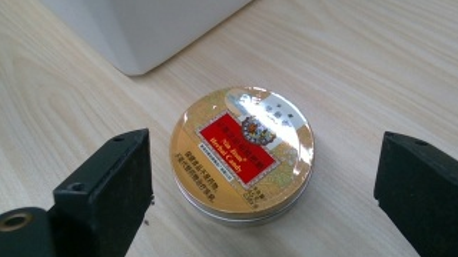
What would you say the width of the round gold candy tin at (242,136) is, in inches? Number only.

2.7

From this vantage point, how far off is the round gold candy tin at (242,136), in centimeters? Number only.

15.5

